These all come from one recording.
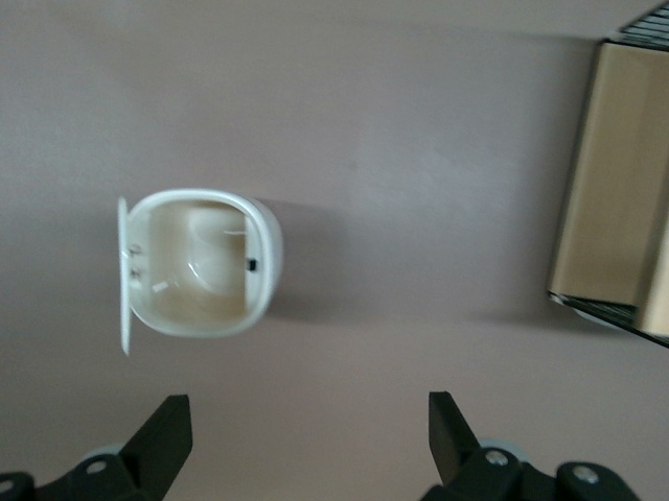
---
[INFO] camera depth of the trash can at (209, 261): 46.3 centimetres
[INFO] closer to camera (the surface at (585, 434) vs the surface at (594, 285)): The surface at (594, 285)
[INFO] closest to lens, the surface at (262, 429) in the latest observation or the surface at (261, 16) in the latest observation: The surface at (261, 16) in the latest observation
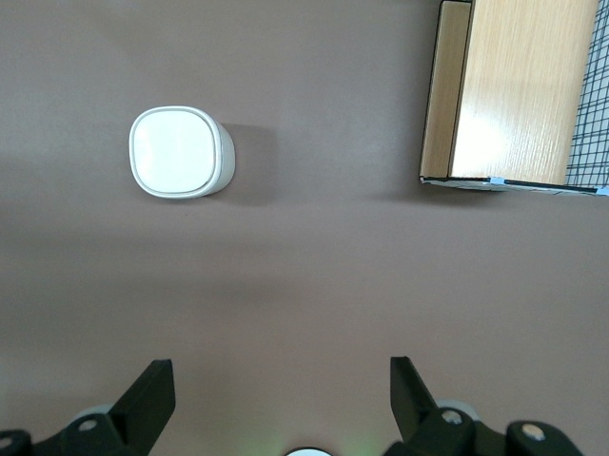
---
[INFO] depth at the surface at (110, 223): 66.7 centimetres
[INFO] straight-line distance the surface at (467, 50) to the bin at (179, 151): 40.8 centimetres
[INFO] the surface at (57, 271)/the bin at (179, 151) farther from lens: The surface at (57, 271)
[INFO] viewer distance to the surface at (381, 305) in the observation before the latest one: 48.9 centimetres
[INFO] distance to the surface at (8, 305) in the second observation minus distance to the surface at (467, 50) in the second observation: 23.2 centimetres
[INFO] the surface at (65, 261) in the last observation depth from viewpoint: 68.0 centimetres
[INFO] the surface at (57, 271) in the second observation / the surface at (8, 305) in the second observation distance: 12.4 centimetres
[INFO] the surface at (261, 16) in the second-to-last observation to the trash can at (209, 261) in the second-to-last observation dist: 28.0 centimetres
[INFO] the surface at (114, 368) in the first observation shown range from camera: 49.6 centimetres
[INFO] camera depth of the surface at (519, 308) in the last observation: 67.7 centimetres
